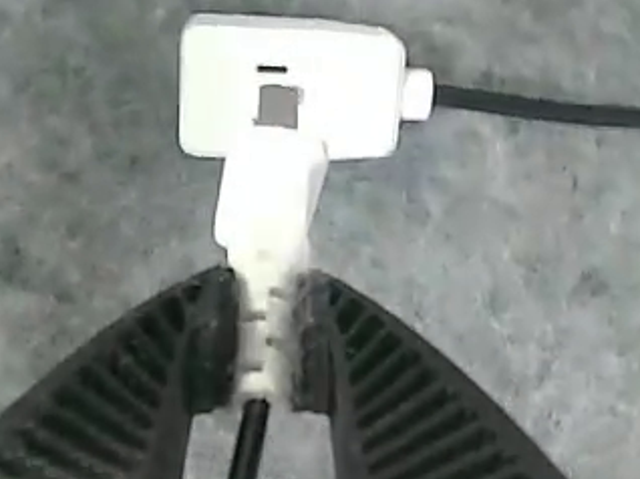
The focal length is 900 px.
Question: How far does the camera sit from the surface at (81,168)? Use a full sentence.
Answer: Measured from the camera, the surface at (81,168) is 22.7 centimetres away.

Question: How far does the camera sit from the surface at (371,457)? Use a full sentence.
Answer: Measured from the camera, the surface at (371,457) is 9.9 centimetres away.

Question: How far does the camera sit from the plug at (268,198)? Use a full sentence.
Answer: Measured from the camera, the plug at (268,198) is 14.3 centimetres away.

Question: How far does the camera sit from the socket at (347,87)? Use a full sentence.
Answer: Measured from the camera, the socket at (347,87) is 19.5 centimetres away.

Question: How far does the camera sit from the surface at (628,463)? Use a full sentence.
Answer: Measured from the camera, the surface at (628,463) is 24.5 centimetres away.

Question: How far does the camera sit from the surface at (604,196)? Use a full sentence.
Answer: Measured from the camera, the surface at (604,196) is 22.1 centimetres away.

